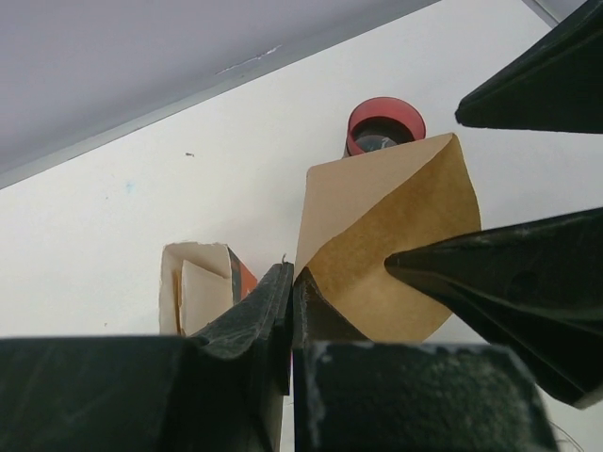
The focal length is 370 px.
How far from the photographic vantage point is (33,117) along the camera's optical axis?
451 millimetres

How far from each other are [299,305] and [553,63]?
0.135 metres

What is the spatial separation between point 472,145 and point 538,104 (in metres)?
0.350

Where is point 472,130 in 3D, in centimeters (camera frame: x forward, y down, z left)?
(49.0, -13.3, -22.3)

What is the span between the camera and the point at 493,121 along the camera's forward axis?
17.7 cm

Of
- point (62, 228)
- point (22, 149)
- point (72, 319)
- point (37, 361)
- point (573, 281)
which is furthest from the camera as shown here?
point (22, 149)

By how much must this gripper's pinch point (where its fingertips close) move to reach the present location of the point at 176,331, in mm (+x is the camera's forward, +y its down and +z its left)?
(150, 67, 101)

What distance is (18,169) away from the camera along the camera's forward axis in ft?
1.567

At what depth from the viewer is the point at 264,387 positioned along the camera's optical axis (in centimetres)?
6.4

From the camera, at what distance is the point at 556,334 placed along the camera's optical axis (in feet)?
0.353

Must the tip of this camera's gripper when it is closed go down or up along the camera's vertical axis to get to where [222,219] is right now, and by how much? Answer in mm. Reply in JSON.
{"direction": "up", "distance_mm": 28}

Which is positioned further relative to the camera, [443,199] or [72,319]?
[72,319]

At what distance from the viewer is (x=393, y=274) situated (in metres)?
0.152

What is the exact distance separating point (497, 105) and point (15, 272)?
511 mm

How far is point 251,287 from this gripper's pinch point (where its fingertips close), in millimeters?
233

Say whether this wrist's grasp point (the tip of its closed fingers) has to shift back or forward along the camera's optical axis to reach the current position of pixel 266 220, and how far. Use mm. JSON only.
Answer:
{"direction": "forward", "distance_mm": 298}

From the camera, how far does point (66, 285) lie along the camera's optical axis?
1.379 feet

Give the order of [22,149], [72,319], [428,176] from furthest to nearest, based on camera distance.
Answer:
[22,149], [72,319], [428,176]

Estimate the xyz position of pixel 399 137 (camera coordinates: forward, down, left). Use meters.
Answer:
(0.390, -0.097, -0.100)

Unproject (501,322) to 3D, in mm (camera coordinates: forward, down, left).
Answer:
(121, 31, -65)

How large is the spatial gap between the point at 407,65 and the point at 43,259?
542mm

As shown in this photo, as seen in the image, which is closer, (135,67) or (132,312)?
(132,312)

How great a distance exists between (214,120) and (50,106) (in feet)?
0.649

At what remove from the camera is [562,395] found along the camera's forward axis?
0.114 meters

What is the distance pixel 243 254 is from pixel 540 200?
37.0cm

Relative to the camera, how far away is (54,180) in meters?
0.469

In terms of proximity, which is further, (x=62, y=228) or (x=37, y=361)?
(x=62, y=228)
